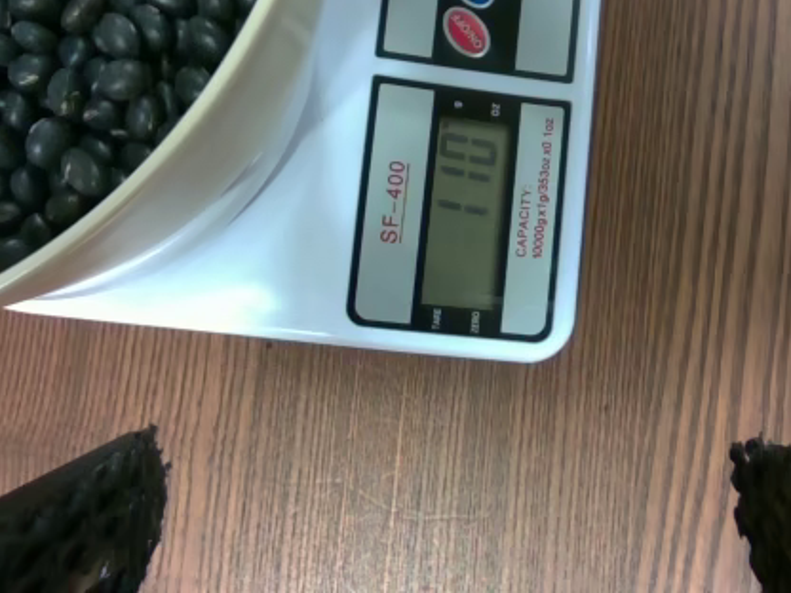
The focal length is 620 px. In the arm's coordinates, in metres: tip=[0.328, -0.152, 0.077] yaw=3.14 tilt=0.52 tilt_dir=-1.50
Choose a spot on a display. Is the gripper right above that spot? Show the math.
Display: pixel (466, 225)
Spot straight below the gripper: (476, 387)
Offset right in the image ≈ -0.002 m
Offset up in the image ≈ 0.046 m
Image right, in the arm's axes = (cos(yaw), sin(yaw)) = (cos(3.14), sin(3.14)) = (-1.000, 0.002)
Image up, in the arm's axes = (-sin(yaw), cos(yaw)) = (-0.002, -1.000)
Move = offset right * image right + offset up * image up = -0.002 * (-1.000, 0.002) + 0.046 * (-0.002, -1.000) = (0.002, -0.046) m
New position = tip + move = (0.328, -0.152) + (0.002, -0.046) = (0.330, -0.198) m
Distance to move = sqrt(0.002^2 + (-0.046)^2) = 0.046 m
Lined up (within 0.02 m)? 0.046 >= 0.02, so no
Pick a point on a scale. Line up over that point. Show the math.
Scale: pixel (402, 244)
Spot straight below the gripper: (476, 387)
Offset right in the image ≈ -0.019 m
Offset up in the image ≈ 0.041 m
Image right, in the arm's axes = (cos(yaw), sin(yaw)) = (cos(3.14), sin(3.14)) = (-1.000, 0.002)
Image up, in the arm's axes = (-sin(yaw), cos(yaw)) = (-0.002, -1.000)
Move = offset right * image right + offset up * image up = -0.019 * (-1.000, 0.002) + 0.041 * (-0.002, -1.000) = (0.019, -0.041) m
New position = tip + move = (0.328, -0.152) + (0.019, -0.041) = (0.347, -0.193) m
Distance to move = sqrt(0.019^2 + (-0.041)^2) = 0.045 m
Lined up already (within 0.02 m)? 0.045 >= 0.02, so no
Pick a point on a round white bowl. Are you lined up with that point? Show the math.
Round white bowl: pixel (229, 137)
Spot straight below the gripper: (476, 387)
Offset right in the image ≈ -0.036 m
Offset up in the image ≈ 0.052 m
Image right, in the arm's axes = (cos(yaw), sin(yaw)) = (cos(3.14), sin(3.14)) = (-1.000, 0.002)
Image up, in the arm's axes = (-sin(yaw), cos(yaw)) = (-0.002, -1.000)
Move = offset right * image right + offset up * image up = -0.036 * (-1.000, 0.002) + 0.052 * (-0.002, -1.000) = (0.036, -0.052) m
New position = tip + move = (0.328, -0.152) + (0.036, -0.052) = (0.364, -0.204) m
Distance to move = sqrt(0.036^2 + (-0.052)^2) = 0.063 m
Lined up (within 0.02 m)? 0.063 >= 0.02, so no
